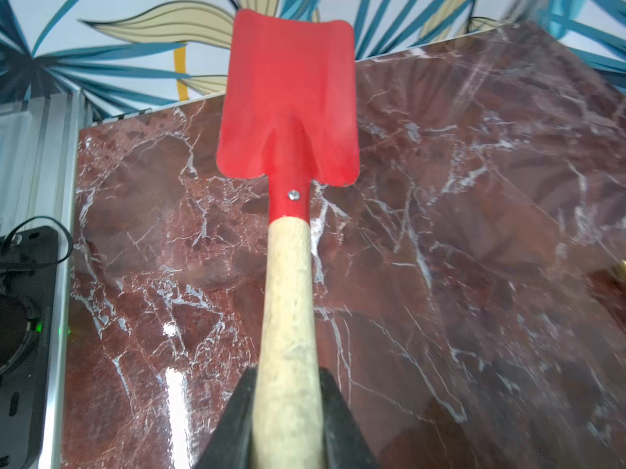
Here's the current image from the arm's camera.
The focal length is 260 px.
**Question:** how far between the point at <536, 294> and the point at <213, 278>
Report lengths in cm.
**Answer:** roughly 30.7 centimetres

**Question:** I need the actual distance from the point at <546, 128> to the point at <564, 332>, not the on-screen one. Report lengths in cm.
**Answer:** roughly 23.8 centimetres

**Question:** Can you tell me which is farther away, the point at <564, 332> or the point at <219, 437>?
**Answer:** The point at <564, 332>.

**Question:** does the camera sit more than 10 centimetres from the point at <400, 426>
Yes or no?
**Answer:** yes

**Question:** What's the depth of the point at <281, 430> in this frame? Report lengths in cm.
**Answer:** About 6.5 centimetres.

